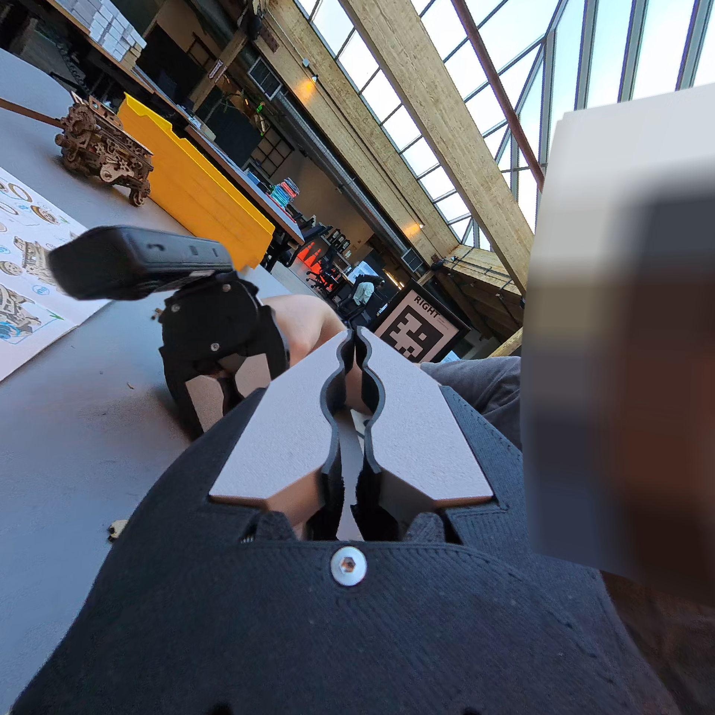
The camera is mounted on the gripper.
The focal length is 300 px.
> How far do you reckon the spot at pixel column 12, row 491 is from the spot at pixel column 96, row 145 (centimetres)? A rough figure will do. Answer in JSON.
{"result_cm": 43}
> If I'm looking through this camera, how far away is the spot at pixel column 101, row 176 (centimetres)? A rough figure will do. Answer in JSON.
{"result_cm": 38}
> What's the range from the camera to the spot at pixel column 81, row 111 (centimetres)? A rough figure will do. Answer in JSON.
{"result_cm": 36}
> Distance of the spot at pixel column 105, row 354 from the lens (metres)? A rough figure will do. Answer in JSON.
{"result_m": 0.21}
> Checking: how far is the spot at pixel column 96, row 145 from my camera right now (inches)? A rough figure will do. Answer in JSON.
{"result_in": 14}
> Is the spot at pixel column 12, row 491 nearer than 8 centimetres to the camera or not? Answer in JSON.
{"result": false}
